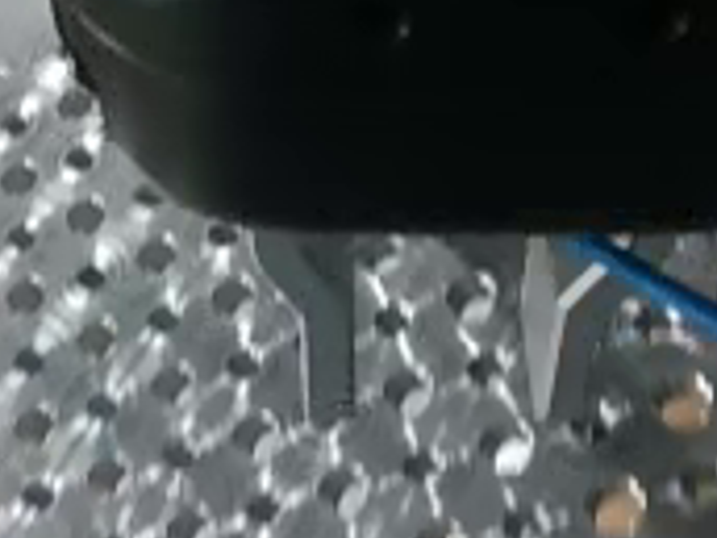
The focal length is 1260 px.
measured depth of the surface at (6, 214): 26 centimetres.
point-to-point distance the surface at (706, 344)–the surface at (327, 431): 6 centimetres.
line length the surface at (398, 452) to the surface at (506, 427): 2 centimetres.
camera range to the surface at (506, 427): 20 centimetres.
